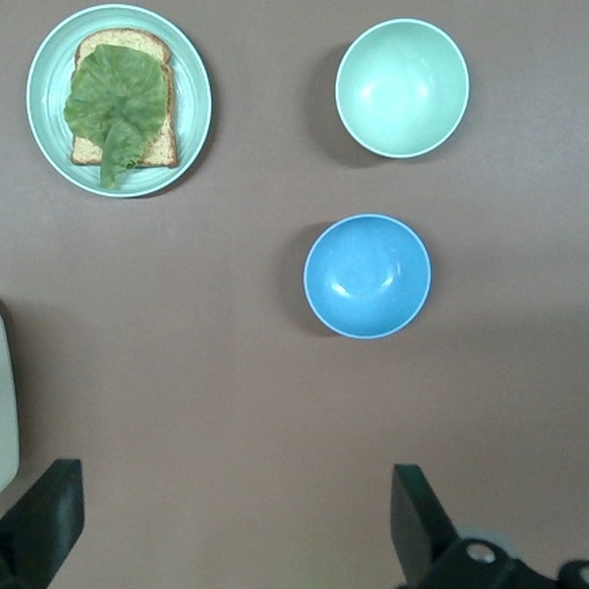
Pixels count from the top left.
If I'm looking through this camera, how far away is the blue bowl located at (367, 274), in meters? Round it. 0.60 m
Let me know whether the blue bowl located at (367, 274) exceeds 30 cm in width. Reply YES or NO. NO
